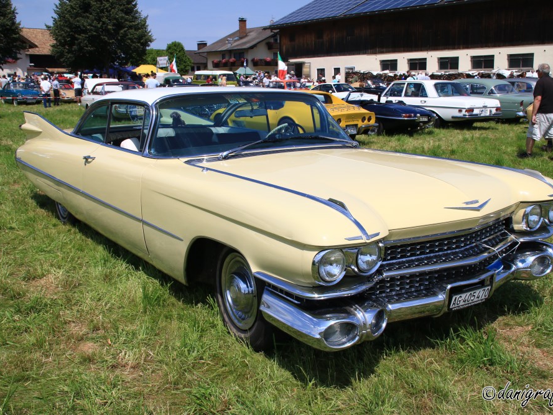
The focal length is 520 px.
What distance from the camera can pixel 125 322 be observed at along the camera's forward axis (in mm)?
3323

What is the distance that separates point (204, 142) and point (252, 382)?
5.50ft

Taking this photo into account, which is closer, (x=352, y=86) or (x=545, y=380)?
(x=545, y=380)

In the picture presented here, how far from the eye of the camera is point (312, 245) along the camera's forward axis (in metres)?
2.24

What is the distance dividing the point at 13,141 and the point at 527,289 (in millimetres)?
10972

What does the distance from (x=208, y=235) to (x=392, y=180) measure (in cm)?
106

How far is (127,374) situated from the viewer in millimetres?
2764

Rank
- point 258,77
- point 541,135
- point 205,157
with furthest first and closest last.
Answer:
point 258,77 > point 541,135 > point 205,157

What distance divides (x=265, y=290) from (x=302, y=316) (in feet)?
0.85

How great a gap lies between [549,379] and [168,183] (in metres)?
2.36

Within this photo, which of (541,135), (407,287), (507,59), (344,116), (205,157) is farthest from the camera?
(507,59)

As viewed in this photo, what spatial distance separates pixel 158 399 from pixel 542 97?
7826 millimetres

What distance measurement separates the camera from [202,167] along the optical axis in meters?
3.21

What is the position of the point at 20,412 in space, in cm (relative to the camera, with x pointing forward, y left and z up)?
(248, 120, -96)

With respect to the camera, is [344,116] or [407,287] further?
[344,116]

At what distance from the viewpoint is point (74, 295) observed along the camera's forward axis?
3738mm

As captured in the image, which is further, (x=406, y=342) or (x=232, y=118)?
(x=232, y=118)

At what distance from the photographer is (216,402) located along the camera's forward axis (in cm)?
247

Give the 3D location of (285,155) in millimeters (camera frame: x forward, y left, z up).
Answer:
(3554, -60, 357)

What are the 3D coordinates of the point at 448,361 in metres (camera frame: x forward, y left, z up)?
(2.79, -0.93, -0.83)

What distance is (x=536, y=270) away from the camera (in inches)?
119

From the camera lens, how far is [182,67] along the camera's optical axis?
74.0 meters

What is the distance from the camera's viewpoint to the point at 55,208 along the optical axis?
19.5 ft
